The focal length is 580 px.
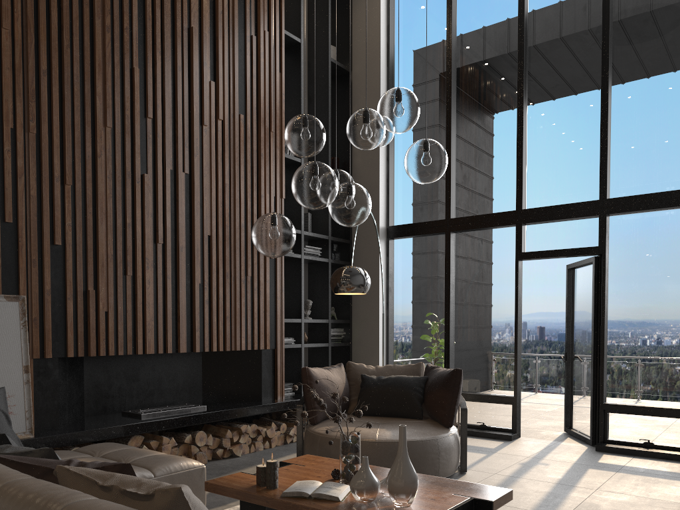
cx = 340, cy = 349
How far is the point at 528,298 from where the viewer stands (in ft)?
78.1

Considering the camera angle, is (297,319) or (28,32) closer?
(28,32)

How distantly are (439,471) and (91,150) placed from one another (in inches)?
145

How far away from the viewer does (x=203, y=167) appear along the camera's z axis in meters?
5.37

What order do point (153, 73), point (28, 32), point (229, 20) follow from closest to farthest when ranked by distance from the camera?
point (28, 32), point (153, 73), point (229, 20)

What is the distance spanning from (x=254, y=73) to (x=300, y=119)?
10.1 feet

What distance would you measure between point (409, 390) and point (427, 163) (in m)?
2.56

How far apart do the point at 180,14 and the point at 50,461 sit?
4.66 metres

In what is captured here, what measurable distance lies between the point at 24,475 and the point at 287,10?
21.9ft

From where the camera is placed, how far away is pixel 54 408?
14.3 feet

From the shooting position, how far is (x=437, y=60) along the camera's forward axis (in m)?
7.00

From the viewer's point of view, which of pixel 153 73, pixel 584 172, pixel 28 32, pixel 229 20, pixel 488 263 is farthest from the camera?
pixel 488 263

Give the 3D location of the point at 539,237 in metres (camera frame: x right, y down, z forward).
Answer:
(2.17, -1.22, 6.32)

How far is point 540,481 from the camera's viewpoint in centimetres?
464

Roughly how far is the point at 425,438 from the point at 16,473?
331cm

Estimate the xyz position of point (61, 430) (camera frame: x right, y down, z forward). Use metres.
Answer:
(-2.08, 0.61, 4.34)

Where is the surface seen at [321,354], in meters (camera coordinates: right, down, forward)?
(-0.23, 0.06, 7.25)

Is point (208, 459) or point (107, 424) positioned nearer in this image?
point (107, 424)

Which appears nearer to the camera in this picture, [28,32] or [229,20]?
[28,32]

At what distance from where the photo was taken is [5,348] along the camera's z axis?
13.1ft

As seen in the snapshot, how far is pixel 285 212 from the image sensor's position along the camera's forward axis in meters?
6.86

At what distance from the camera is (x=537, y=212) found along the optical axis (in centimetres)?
623

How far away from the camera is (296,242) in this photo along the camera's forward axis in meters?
6.77
